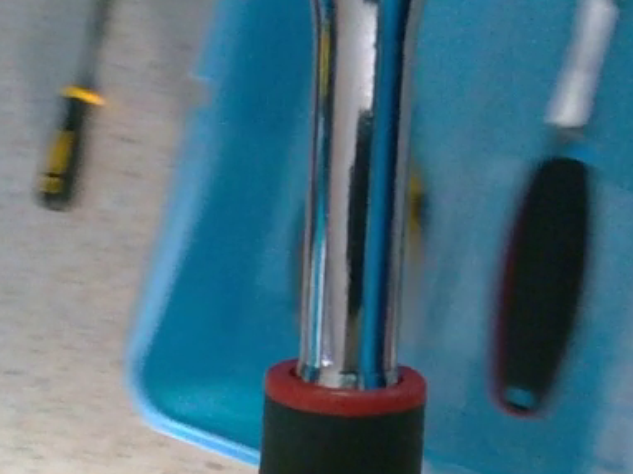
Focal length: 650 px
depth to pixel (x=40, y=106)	34 cm
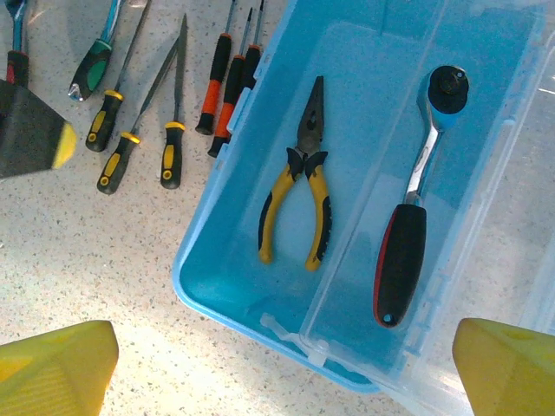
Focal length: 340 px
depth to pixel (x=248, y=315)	23 cm
